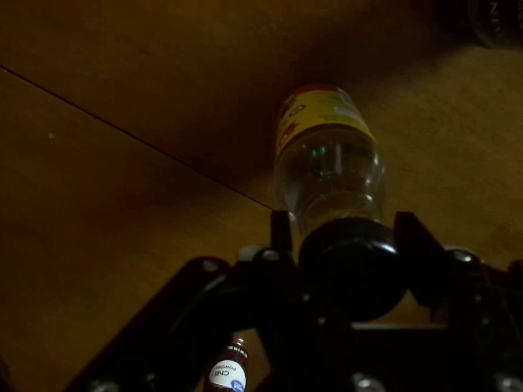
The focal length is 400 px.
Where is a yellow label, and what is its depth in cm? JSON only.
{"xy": [320, 105], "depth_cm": 25.0}
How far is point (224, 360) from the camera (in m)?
0.41
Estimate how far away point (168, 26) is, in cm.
29.3
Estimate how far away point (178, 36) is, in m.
0.30
